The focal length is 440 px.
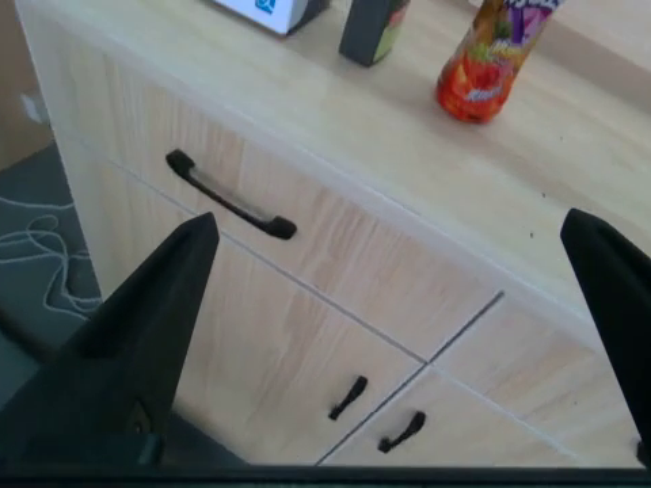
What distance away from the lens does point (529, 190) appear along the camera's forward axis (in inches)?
14.53

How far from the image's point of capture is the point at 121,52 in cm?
35.8

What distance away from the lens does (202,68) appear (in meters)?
0.366

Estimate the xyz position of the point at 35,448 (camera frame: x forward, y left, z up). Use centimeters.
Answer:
(6.4, 4.0, -2.8)

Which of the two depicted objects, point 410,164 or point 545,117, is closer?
point 410,164

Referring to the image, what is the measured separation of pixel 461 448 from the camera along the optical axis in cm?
49.7

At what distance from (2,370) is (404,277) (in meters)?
1.154

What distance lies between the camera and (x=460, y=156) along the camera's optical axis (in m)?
0.374

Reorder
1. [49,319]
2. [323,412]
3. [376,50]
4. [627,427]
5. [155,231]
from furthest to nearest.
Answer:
1. [49,319]
2. [323,412]
3. [155,231]
4. [376,50]
5. [627,427]

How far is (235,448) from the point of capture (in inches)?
45.54

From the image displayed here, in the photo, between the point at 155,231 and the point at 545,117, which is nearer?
the point at 545,117

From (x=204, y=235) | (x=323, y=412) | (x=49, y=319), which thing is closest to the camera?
(x=204, y=235)

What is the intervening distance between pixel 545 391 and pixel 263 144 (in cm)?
30.0

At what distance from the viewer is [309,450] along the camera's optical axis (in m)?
0.813

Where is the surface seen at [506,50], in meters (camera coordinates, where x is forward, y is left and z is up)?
(0.333, -0.139, 0.149)

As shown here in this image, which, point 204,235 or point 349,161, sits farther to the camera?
point 349,161

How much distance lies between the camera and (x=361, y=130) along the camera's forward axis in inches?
14.43

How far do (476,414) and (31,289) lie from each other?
120.8 centimetres

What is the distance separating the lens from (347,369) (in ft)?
1.655

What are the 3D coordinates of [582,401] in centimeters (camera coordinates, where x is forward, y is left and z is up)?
(34.1, -20.5, -12.6)

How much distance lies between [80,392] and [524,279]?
300 mm

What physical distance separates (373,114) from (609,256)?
12.12 inches

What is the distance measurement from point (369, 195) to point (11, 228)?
52.23 inches
